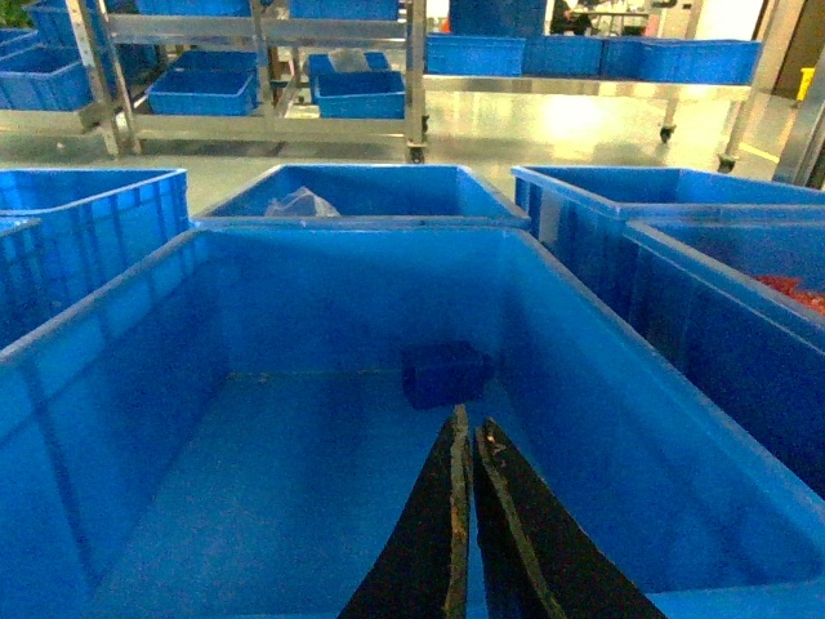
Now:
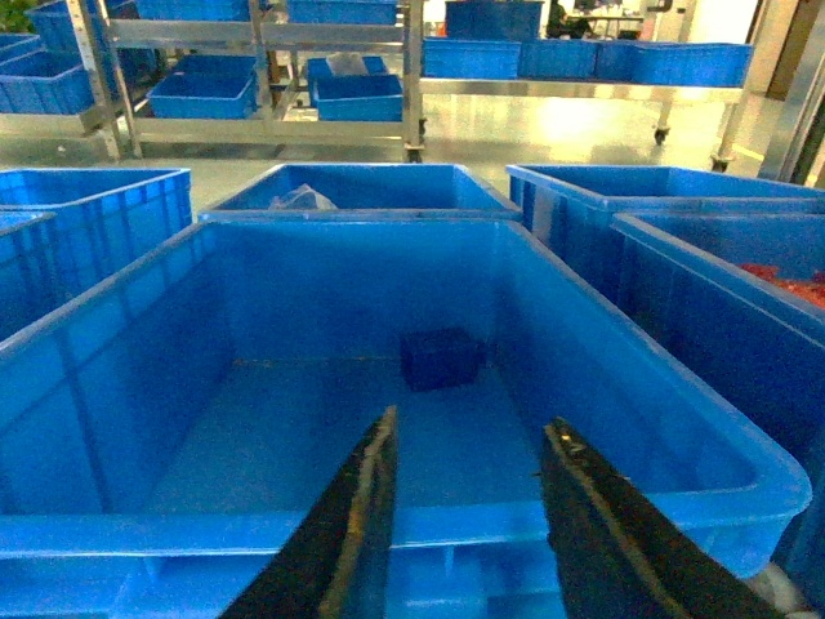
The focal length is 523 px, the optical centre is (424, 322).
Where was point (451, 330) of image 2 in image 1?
[455, 344]
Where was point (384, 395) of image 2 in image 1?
[385, 412]
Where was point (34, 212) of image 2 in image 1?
[18, 218]
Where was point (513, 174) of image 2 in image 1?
[519, 176]
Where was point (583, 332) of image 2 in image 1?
[600, 358]
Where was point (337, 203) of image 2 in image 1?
[337, 206]
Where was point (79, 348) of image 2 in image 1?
[49, 379]
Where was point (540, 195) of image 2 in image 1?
[547, 199]
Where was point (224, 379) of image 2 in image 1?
[217, 395]
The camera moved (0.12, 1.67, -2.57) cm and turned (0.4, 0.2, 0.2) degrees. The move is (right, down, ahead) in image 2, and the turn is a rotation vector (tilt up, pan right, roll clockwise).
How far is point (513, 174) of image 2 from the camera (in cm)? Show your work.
In image 1: (519, 176)
Lens distortion: small
With the camera's turn undone = (519, 176) rotated by (-0.4, -0.2, -0.2) degrees = (516, 180)
Disparity in y = 180 − 174 = 6 px, too small to triangulate
Depth ≈ 94.1 cm
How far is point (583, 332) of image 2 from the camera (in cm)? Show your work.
In image 1: (600, 358)
Lens distortion: small
With the camera's turn undone = (600, 358) rotated by (-0.4, -0.2, -0.2) degrees = (598, 361)
Disparity in y = 361 − 332 = 29 px
Pixels from centre = 361 − 322 = 39 px
Depth = (focal length × move down − pixels from centre × move ahead) ÷ disparity = (523 × 1.67 − 39 × (-2.57)) ÷ 29 = (873.41 − (-100.23)) ÷ 29 = 973.64 ÷ 29 = 33.6 cm
